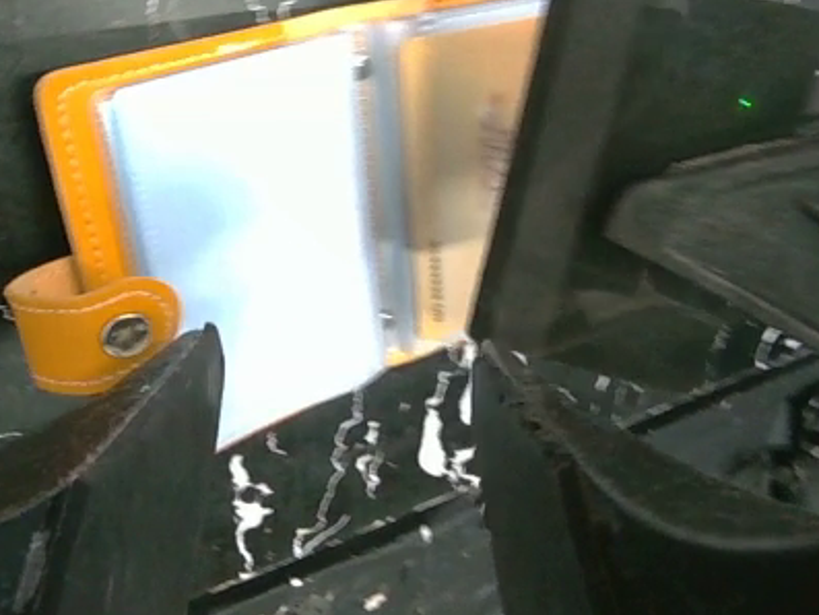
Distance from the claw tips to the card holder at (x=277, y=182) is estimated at 2.3 inches.
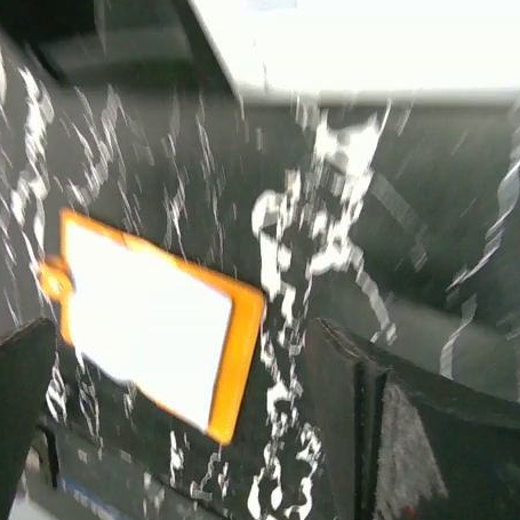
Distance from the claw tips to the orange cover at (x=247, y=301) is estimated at 3.8 inches.
